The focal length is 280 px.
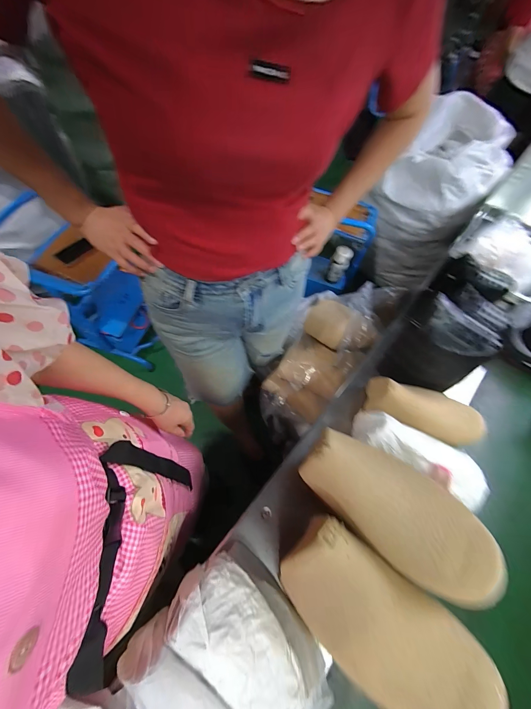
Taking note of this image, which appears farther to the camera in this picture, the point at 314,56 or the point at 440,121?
the point at 440,121

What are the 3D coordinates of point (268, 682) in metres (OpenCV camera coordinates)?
(0.004, 0.411, 0.346)

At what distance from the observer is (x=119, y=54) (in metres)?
0.227

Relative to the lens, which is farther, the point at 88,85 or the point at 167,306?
the point at 167,306

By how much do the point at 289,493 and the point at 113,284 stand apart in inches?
44.58

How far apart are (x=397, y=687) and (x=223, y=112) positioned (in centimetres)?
58.1

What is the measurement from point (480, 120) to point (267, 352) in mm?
1519

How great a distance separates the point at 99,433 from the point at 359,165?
60.7cm

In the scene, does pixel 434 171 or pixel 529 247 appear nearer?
pixel 529 247

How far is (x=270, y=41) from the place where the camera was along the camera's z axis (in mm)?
233

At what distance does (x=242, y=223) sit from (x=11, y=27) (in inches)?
9.84

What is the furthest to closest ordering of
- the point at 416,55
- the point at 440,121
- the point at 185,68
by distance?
the point at 440,121, the point at 416,55, the point at 185,68

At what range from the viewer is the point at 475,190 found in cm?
107.7

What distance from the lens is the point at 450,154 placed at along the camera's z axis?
3.806 ft

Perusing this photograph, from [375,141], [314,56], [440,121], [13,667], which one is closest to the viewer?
[13,667]

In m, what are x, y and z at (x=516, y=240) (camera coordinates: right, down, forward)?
(0.684, -0.311, 0.752)

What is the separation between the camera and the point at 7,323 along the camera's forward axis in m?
0.198

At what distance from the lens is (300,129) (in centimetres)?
29.5

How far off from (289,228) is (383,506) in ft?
1.266

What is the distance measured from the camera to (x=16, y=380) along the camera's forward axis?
0.196 m

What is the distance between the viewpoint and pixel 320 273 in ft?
4.457

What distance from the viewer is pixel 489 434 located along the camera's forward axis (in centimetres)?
72.8

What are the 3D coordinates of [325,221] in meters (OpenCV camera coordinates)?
(0.111, -0.246, 0.510)
